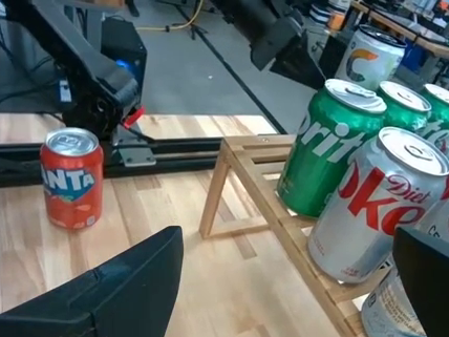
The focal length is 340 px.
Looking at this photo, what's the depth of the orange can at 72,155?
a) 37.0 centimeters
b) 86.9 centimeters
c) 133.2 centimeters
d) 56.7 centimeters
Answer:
a) 37.0 centimeters
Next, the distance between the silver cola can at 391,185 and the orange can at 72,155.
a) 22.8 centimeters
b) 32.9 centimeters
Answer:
b) 32.9 centimeters
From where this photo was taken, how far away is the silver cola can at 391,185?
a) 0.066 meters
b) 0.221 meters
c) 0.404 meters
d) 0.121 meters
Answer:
b) 0.221 meters
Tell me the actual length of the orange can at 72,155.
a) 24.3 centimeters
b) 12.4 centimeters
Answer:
b) 12.4 centimeters
